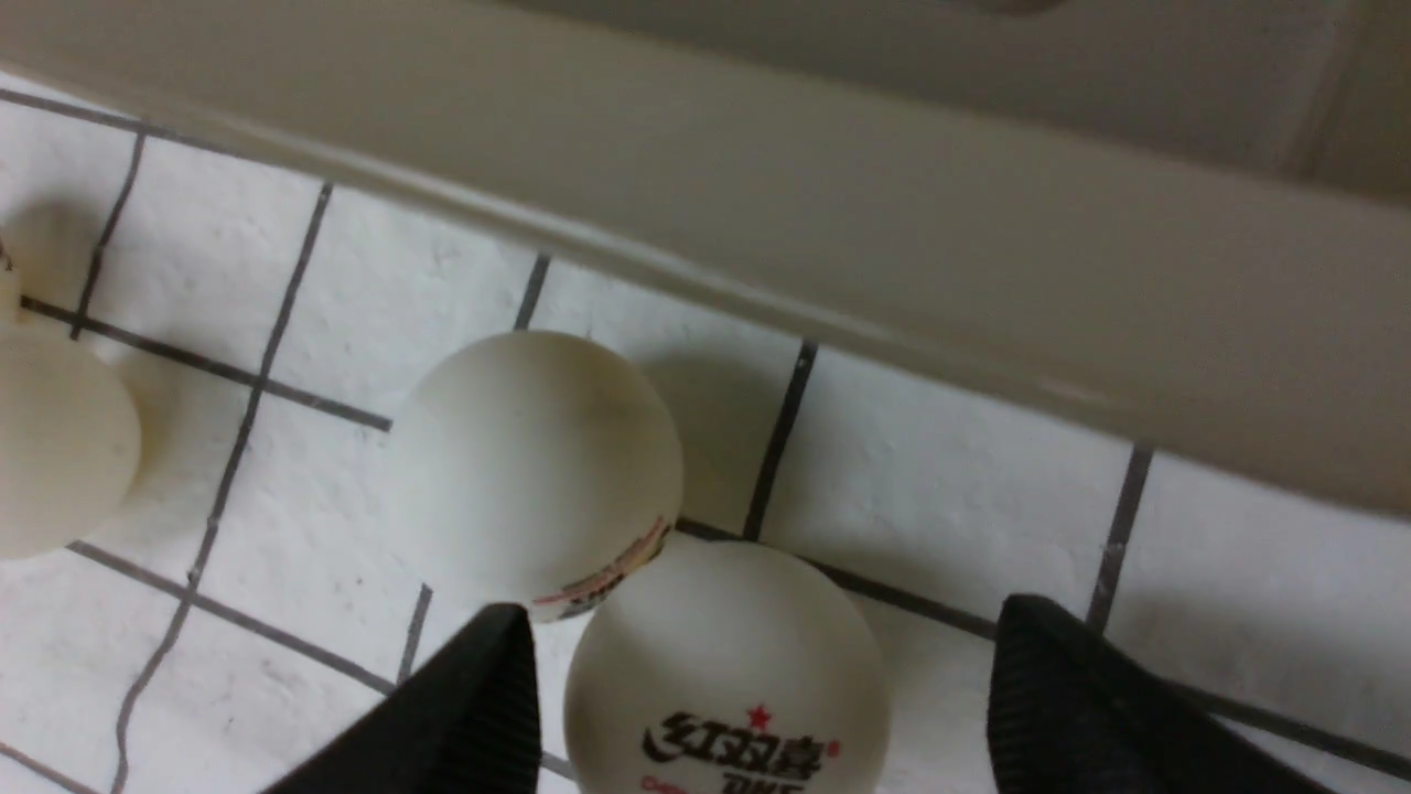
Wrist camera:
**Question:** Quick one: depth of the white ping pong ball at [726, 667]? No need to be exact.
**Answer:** About 11 cm

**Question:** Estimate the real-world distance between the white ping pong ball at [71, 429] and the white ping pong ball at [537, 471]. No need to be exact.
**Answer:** About 9 cm

